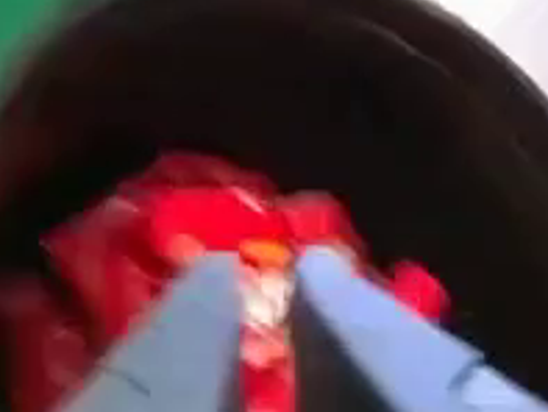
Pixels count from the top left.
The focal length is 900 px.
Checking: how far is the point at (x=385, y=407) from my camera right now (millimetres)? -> 71 mm
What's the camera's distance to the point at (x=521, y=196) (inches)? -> 8.8 in
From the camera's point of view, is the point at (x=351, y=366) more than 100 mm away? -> nope
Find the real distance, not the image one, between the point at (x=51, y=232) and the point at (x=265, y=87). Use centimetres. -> 6.9 cm
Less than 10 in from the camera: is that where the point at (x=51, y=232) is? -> yep
